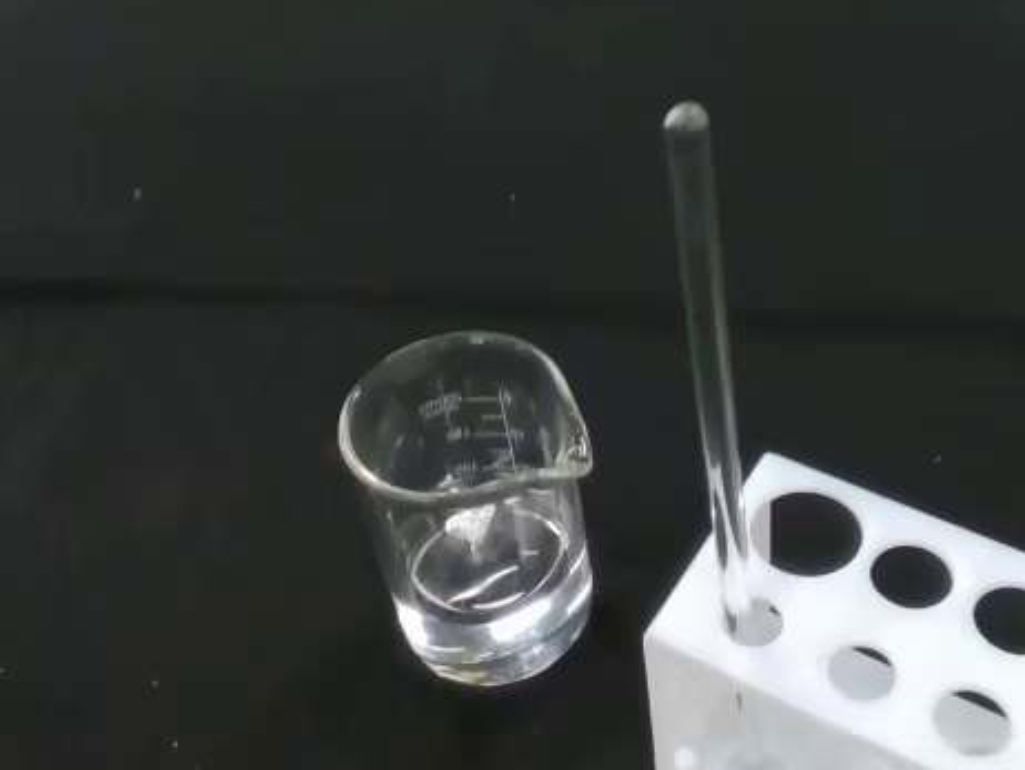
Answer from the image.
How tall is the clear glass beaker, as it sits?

Approximately 9.7 cm.

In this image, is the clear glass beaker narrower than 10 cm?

Yes.

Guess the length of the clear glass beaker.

Approximately 11.4 cm.

